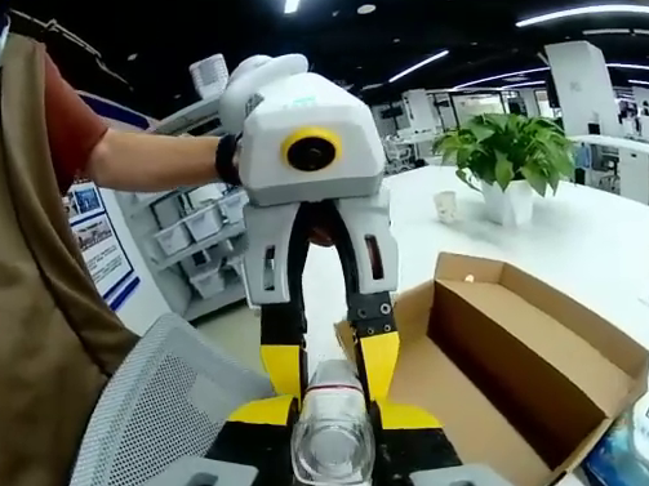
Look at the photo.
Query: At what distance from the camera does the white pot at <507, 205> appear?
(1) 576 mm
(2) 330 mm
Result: (1) 576 mm
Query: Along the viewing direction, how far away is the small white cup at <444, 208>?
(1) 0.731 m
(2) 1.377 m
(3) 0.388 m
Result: (1) 0.731 m
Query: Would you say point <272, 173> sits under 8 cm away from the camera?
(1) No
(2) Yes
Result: (1) No
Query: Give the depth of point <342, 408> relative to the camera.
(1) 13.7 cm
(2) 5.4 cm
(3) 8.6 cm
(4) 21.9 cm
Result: (3) 8.6 cm
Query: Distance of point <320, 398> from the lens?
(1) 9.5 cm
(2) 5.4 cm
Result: (1) 9.5 cm
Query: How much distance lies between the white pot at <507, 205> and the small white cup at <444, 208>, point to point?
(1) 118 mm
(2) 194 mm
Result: (2) 194 mm
